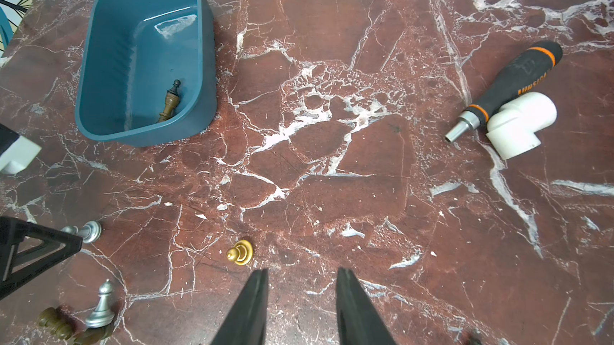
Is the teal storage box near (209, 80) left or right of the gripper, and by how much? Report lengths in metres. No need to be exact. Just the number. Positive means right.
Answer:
-0.12
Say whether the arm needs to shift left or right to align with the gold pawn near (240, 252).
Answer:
left
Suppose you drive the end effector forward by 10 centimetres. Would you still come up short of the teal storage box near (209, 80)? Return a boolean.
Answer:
True
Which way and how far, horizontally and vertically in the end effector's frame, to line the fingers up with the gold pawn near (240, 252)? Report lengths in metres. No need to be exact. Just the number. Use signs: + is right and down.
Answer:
[-0.07, 0.13]
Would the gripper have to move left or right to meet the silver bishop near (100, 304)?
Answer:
left
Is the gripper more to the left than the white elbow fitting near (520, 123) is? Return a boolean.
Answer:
True
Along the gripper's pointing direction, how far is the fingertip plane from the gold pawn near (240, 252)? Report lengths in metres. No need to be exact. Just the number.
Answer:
0.12
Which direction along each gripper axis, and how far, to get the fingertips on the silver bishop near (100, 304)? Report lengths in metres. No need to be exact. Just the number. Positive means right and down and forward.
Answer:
[-0.22, 0.18, 0.10]
